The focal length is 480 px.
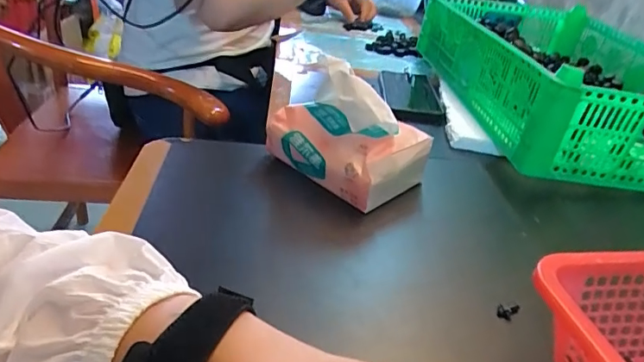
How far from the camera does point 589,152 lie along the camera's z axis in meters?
0.496

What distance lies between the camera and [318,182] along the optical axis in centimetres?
45.0

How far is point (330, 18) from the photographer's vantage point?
1.127 m

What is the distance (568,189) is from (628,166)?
6.5cm

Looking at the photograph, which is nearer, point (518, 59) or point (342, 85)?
point (342, 85)

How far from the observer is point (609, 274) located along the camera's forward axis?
0.287 metres

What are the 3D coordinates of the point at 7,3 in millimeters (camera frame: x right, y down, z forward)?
(-1035, -584, 1584)

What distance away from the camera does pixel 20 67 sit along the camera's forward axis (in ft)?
5.401

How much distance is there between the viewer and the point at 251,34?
0.951 m

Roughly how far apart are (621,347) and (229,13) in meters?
0.763

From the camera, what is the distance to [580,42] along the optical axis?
2.770 ft

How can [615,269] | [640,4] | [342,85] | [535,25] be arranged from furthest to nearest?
[535,25]
[640,4]
[342,85]
[615,269]

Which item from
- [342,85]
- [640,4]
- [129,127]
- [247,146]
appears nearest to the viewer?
[342,85]

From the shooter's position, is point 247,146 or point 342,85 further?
point 247,146

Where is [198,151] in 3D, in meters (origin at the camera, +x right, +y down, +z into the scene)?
(-0.132, -0.032, 0.512)

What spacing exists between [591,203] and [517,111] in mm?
126

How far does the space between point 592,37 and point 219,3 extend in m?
0.634

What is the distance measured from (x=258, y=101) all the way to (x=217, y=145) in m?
0.496

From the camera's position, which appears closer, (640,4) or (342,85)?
(342,85)

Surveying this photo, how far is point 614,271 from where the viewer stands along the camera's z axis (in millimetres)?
287

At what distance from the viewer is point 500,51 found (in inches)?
22.20

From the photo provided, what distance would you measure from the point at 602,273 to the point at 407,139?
7.94 inches

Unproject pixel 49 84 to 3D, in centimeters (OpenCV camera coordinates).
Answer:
(-92.3, -32.6, 163.2)
